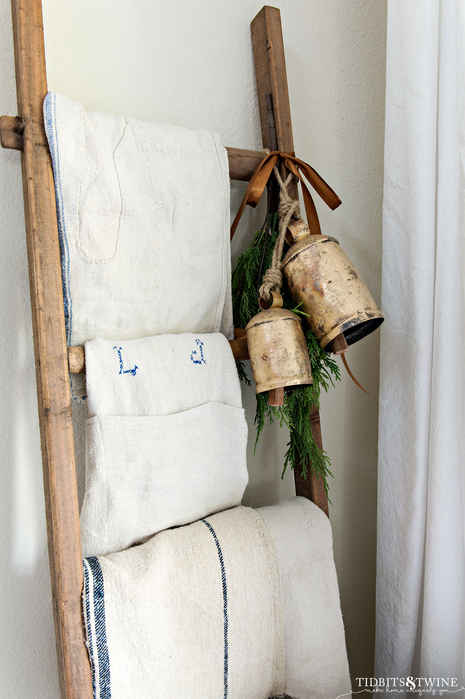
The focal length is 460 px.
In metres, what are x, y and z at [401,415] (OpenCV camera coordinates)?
(0.27, 0.11, 0.74)

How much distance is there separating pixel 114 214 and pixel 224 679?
1.86ft

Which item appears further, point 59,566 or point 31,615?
point 31,615

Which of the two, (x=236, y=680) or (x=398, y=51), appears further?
(x=398, y=51)

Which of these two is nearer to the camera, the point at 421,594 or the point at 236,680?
the point at 236,680

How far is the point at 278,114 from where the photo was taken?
69 centimetres

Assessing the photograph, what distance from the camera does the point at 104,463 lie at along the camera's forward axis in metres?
0.52

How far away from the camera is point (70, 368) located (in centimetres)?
52

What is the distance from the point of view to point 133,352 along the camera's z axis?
549 mm

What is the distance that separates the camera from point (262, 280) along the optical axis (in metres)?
0.64

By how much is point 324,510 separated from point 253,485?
126mm

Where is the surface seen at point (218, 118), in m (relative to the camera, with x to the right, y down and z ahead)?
(-0.02, -0.36, 0.71)

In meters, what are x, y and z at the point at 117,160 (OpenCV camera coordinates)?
(-0.14, -0.22, 0.55)

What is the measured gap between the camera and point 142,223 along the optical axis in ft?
1.86

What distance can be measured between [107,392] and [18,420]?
0.17 metres

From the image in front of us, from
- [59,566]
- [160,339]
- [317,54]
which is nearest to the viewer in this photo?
[59,566]

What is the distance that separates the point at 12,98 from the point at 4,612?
667 mm

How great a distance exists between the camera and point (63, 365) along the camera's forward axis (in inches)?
19.8

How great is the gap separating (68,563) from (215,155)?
0.52 meters

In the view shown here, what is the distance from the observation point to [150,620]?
20.0 inches

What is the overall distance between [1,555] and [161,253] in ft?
1.47

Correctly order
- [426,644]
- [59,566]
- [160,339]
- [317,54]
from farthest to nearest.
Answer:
[317,54]
[426,644]
[160,339]
[59,566]

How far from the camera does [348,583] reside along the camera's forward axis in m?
0.90
